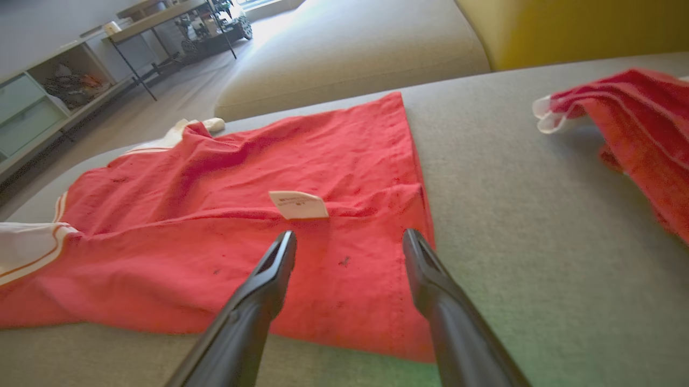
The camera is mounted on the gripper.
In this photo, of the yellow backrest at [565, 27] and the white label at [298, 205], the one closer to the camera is the white label.
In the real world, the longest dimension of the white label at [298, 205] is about 3 cm.
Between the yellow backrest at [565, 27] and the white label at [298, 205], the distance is 43 cm.
